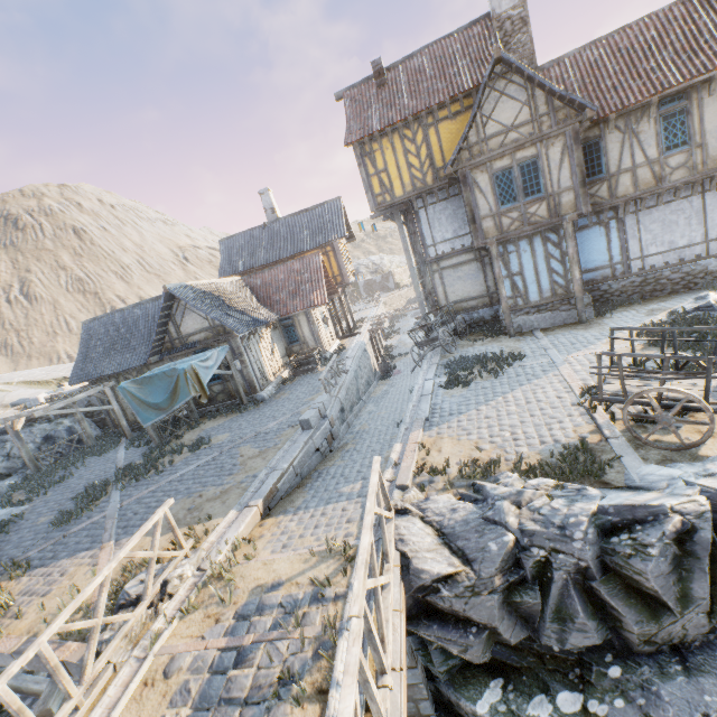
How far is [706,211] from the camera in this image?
13203 mm

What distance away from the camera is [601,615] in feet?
17.1

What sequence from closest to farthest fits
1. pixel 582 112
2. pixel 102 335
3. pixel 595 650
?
pixel 595 650
pixel 582 112
pixel 102 335

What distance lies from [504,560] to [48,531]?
12.8 m

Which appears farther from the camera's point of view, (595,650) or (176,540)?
(176,540)

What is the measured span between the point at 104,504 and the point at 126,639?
23.5ft

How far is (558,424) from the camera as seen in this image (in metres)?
7.96

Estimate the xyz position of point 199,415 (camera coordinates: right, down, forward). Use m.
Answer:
(-7.90, 2.82, 17.86)

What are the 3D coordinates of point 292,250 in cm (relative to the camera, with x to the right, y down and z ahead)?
(-469, -774, 2567)

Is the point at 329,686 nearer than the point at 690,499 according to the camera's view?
Yes

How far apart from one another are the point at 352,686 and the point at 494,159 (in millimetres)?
15571

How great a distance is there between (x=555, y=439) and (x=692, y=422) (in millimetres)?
2209

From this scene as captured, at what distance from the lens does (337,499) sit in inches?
328

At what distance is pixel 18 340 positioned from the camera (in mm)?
58750

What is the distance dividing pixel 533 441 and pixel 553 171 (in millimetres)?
10659

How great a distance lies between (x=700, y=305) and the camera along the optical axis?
1057 cm

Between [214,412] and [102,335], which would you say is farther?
[102,335]

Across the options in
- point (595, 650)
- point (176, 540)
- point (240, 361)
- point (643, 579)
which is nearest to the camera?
point (643, 579)

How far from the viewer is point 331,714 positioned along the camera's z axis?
12.5ft

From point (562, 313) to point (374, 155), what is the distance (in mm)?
10727

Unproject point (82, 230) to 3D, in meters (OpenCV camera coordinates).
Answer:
(-61.29, -28.47, 79.56)

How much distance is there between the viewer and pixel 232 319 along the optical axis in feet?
55.6

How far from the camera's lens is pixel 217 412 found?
1739 cm
